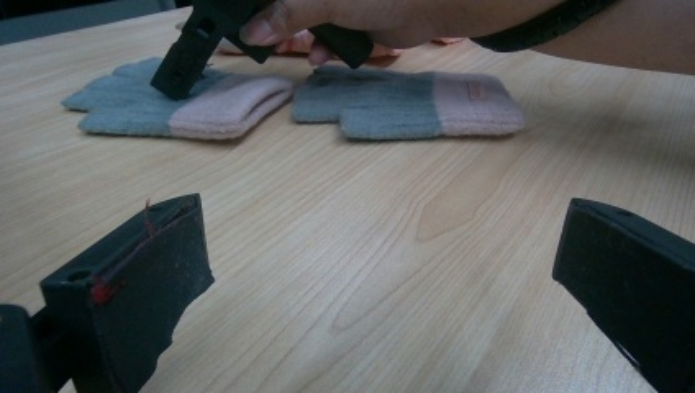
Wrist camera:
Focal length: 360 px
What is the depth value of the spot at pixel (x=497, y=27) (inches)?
8.9 in
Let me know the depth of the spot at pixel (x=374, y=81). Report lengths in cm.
28.0 cm
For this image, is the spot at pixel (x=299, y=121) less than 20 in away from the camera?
yes
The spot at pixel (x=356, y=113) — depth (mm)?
239 mm
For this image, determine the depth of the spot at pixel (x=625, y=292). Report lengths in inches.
2.8 in
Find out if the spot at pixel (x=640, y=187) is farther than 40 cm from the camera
no
